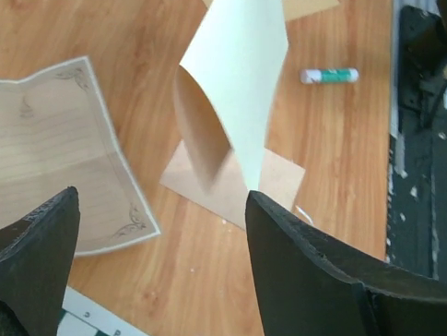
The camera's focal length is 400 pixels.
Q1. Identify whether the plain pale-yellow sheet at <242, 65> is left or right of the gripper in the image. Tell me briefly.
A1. Right, that's it.

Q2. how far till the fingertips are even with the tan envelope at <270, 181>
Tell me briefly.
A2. I'd say 21.0 cm.

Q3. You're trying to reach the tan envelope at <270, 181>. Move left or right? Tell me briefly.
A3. I'd say right.

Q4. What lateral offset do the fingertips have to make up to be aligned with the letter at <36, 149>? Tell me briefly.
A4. Something like 15.1 cm to the left.

